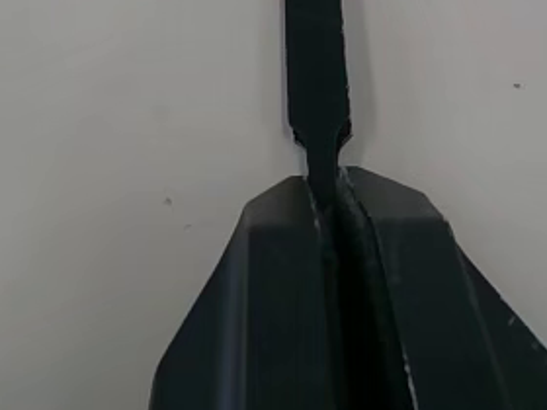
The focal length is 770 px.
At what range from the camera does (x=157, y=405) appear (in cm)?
6.6

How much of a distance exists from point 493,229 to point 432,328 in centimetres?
3.8

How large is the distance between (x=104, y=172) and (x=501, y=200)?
0.170 feet

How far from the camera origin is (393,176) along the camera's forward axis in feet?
0.335

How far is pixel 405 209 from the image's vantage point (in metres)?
0.081

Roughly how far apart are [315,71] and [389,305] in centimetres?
4.8

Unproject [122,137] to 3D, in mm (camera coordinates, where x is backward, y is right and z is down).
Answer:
(-103, -20, -9)

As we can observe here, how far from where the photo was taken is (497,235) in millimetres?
99

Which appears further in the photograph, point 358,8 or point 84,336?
point 358,8

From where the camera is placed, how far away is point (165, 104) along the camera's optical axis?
106mm

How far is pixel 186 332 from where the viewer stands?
2.80 inches

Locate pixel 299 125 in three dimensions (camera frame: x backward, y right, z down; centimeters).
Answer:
(-10.2, 0.3, -1.1)

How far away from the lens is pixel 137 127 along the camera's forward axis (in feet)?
0.340

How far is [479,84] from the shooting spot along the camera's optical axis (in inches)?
4.33

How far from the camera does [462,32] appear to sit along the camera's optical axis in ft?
0.374

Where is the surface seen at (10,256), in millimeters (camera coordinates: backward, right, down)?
(-94, -32, 6)

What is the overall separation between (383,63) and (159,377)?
0.060m

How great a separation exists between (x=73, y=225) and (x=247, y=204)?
2.2cm
